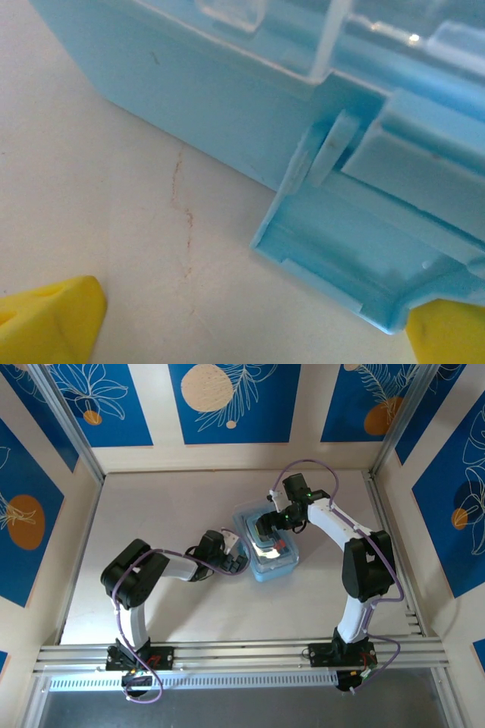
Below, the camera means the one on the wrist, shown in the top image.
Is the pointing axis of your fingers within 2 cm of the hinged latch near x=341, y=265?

no

